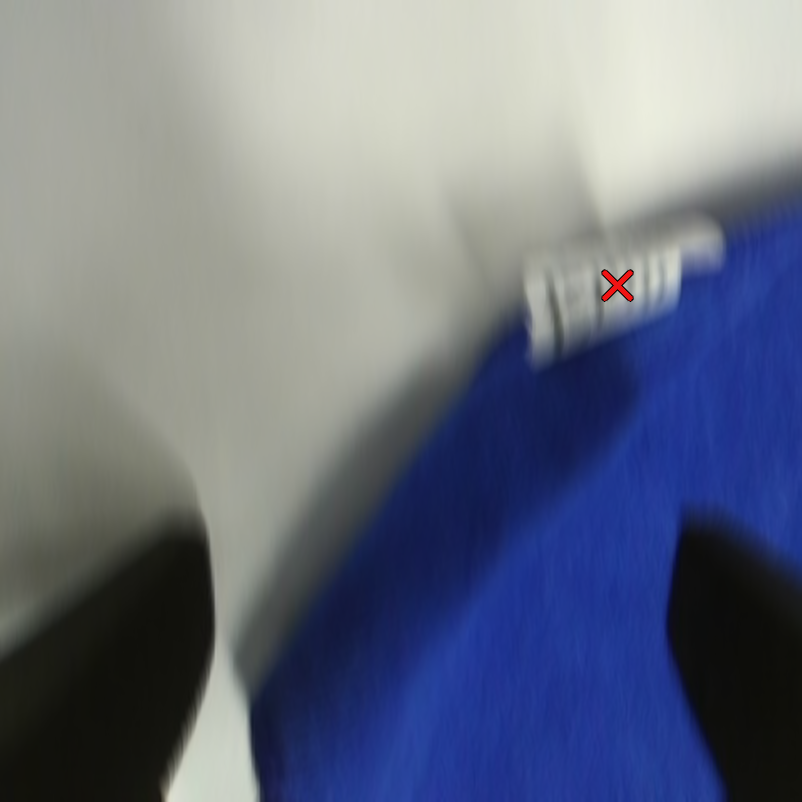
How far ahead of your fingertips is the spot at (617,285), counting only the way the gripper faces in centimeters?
1.6 centimeters from the fingertips.
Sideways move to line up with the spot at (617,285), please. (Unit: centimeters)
2.7 centimeters right, approximately.
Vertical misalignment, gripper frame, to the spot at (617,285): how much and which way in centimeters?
4.0 centimeters up in the wrist view.
